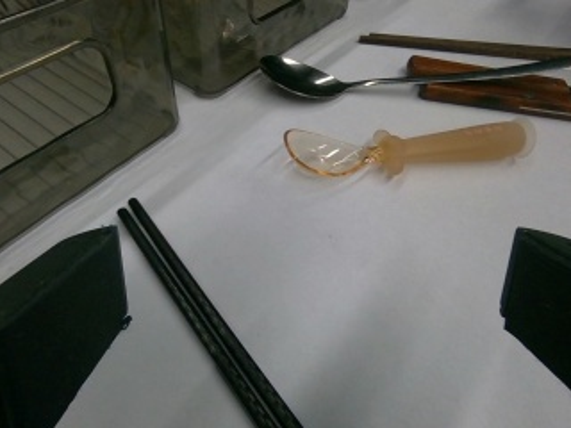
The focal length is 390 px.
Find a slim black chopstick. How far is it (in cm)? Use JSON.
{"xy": [266, 407], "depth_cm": 12.6}
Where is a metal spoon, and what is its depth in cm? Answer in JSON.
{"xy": [293, 75], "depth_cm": 21.4}
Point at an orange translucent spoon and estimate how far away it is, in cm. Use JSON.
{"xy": [491, 141], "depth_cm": 19.3}
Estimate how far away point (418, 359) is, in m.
0.140
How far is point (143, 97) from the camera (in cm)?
17.1
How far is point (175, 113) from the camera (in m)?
0.196
